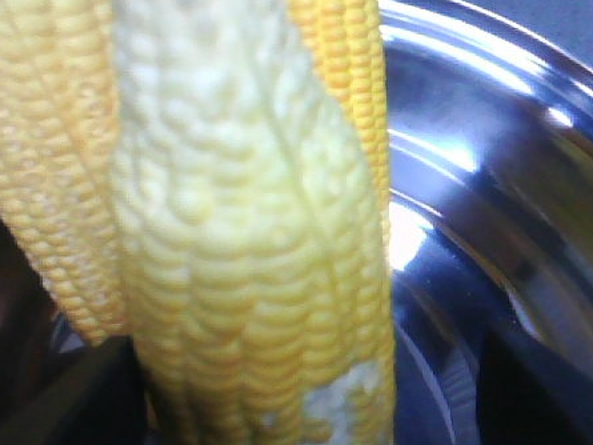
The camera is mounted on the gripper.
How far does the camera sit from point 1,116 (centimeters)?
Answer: 13.0 cm.
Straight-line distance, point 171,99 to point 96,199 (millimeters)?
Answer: 67 mm.
